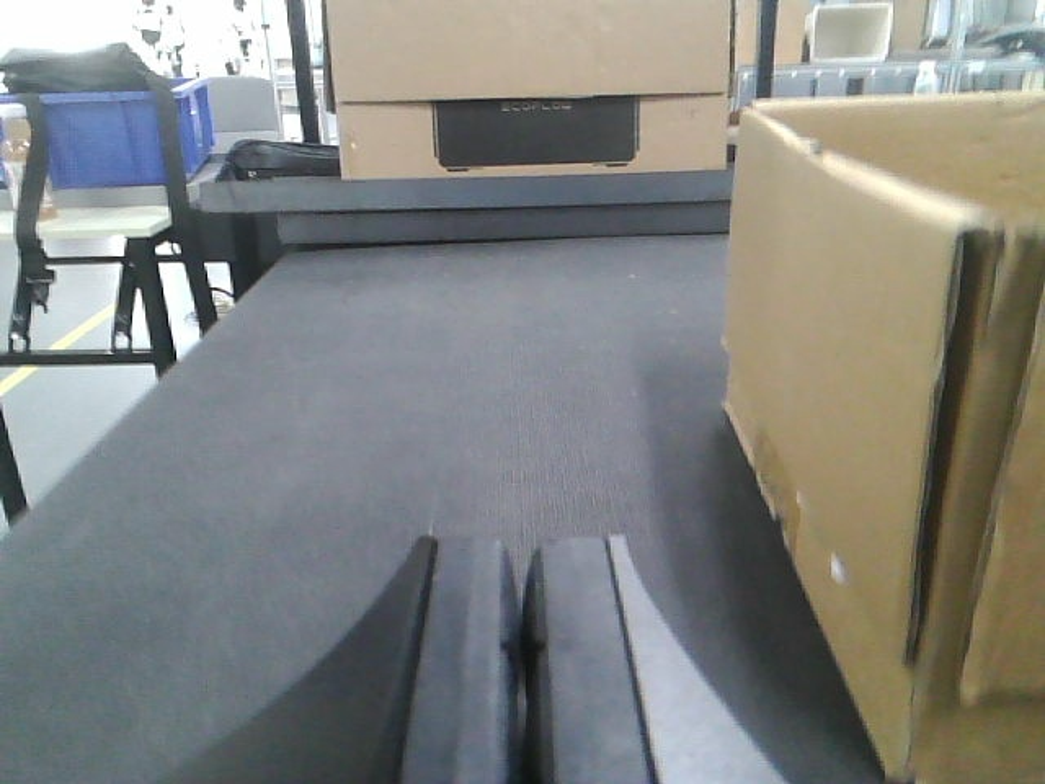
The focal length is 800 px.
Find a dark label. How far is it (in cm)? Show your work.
Pixel: (536, 134)
Edge pixels: (436, 135), (637, 129)
Span in pixels = sqrt((637 - 436)^2 + (135 - 129)^2) = 201 px
Physical span ≈ 24.2 cm
Depth = focal length * physical span / span in pixels = 800 * 24.2 / 201 = 96.3 cm
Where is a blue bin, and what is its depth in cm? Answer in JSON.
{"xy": [115, 131], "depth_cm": 143.8}
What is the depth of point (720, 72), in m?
0.962
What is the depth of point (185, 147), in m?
1.495
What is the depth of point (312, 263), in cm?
95.3
